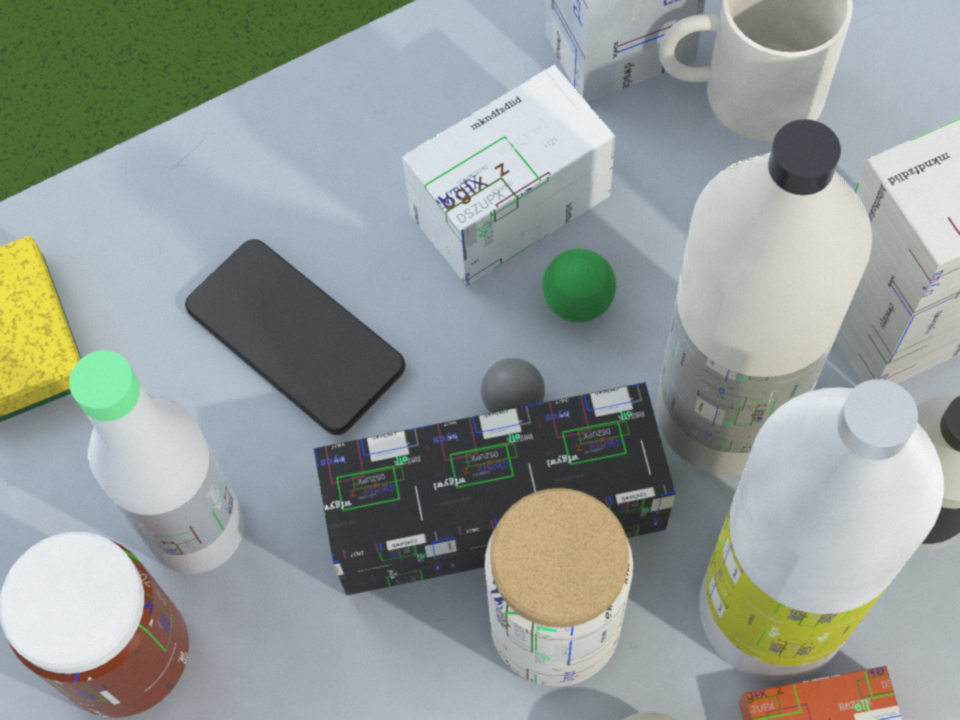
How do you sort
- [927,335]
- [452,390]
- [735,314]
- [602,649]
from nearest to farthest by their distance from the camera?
[735,314] → [602,649] → [927,335] → [452,390]

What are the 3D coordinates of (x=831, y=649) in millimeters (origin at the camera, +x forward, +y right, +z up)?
(861, 192, -158)

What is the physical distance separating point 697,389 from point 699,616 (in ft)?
0.486

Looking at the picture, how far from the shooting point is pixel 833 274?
74.3 centimetres

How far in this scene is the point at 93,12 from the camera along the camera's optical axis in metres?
1.933

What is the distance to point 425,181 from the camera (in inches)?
38.00

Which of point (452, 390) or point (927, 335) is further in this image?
point (452, 390)

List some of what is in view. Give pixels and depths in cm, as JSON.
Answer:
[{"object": "bottle", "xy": [819, 527], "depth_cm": 69.0}]

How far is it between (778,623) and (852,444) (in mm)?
183

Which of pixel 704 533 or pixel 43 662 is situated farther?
pixel 704 533

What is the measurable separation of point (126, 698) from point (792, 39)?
0.611 metres

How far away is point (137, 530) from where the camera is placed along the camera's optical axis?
88.7cm

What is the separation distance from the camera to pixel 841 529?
68.6 centimetres

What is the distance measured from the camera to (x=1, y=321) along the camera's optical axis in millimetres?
991

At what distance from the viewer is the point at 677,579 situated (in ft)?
3.080

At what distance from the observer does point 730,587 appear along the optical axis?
2.693ft

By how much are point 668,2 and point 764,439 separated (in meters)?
0.391

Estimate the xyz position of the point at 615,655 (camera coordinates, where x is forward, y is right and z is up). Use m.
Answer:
(0.922, 0.079, -0.173)
